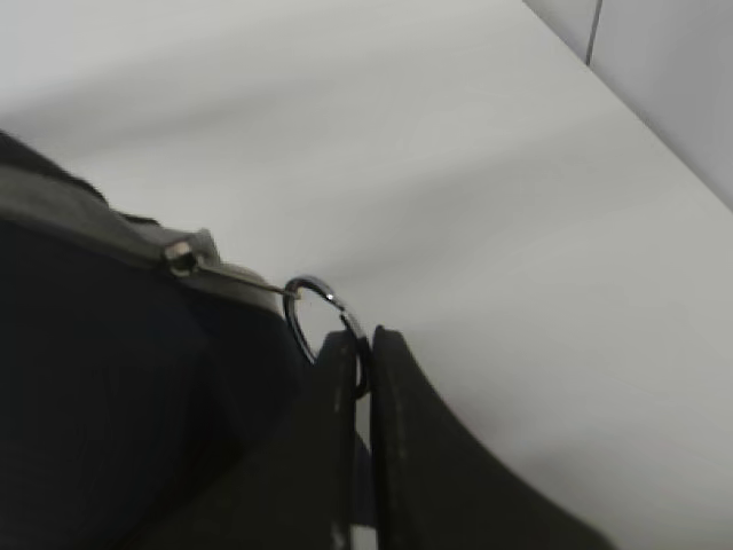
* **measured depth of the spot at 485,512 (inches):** 2.4
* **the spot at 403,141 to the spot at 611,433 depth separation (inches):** 5.2
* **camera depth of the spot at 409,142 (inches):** 15.3
